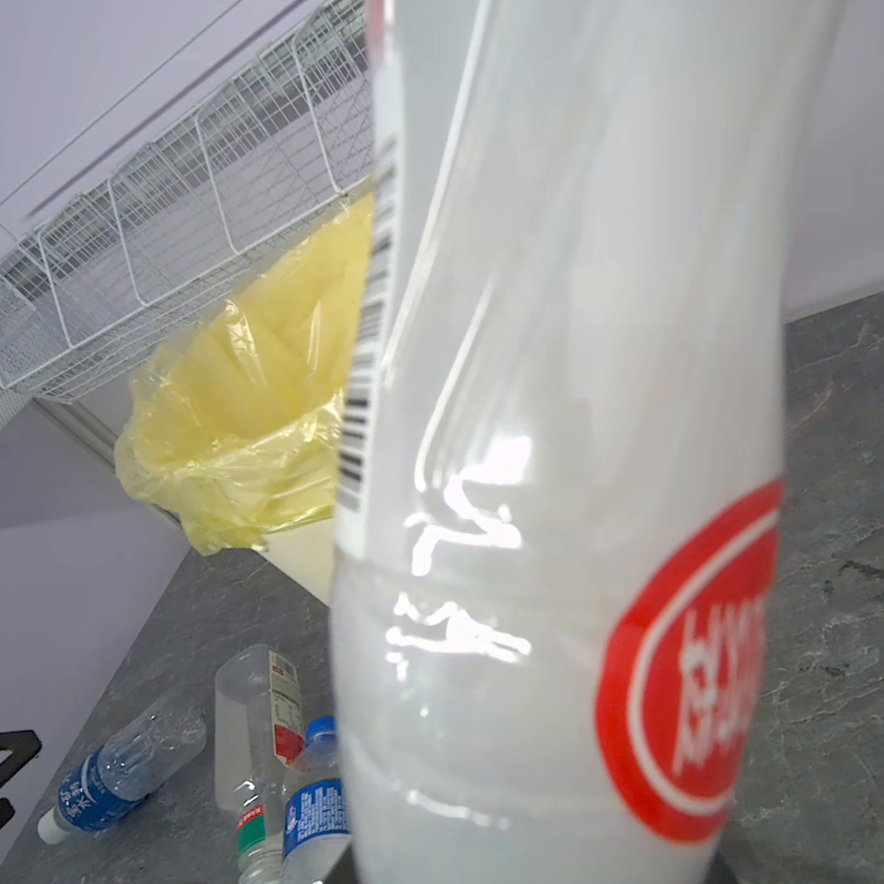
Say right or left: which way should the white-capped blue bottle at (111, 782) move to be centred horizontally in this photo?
Right
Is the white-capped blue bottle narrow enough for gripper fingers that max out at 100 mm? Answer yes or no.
Yes
